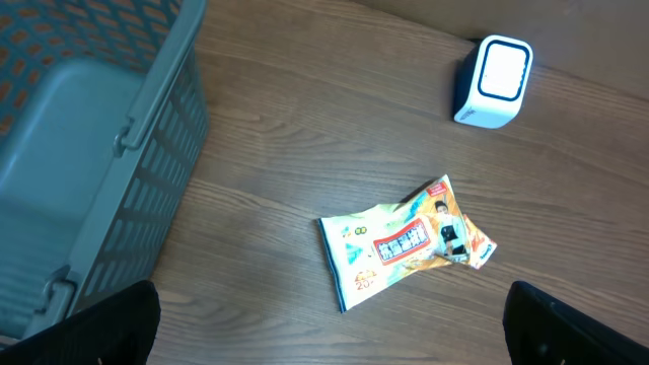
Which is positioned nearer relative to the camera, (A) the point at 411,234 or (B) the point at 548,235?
(A) the point at 411,234

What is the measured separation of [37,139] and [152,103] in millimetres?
357

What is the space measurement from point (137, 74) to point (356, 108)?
1.100ft

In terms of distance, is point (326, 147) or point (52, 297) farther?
point (326, 147)

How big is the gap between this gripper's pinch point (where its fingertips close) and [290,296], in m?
0.409

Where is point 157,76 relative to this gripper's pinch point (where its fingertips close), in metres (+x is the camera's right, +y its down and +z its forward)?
(-0.122, -0.112, 0.143)

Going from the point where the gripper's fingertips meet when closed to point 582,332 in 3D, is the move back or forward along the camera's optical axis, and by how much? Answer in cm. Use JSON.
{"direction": "back", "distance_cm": 3.3}

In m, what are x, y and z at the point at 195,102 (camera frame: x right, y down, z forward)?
(-0.145, -0.090, 0.364)

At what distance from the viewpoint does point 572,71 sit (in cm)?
60.6

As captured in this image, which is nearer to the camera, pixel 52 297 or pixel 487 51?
pixel 52 297

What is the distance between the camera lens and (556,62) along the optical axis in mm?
595

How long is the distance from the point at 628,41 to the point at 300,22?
0.525 m

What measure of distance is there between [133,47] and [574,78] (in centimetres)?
74.1

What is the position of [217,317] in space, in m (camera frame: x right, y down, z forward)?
(-0.153, 0.189, 0.462)

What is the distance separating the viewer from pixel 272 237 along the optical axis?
49.0 centimetres

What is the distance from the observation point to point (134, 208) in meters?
0.286

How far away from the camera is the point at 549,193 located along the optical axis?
56.7 cm

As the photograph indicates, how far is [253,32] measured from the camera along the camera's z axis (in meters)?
0.545

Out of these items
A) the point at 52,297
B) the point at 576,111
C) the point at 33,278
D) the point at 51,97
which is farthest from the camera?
the point at 576,111

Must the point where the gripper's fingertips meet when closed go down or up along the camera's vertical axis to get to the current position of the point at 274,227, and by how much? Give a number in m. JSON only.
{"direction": "down", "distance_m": 0.032}

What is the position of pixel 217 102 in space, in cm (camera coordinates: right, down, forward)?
(-17.0, -12.6, 51.5)

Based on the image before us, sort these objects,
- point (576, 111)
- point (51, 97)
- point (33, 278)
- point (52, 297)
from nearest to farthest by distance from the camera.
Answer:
point (52, 297) → point (33, 278) → point (51, 97) → point (576, 111)

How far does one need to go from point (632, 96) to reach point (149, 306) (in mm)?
854

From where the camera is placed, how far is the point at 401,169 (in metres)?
0.537

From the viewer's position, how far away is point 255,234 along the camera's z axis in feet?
1.598

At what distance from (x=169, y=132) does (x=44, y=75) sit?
0.297m

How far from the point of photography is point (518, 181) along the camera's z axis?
0.563m
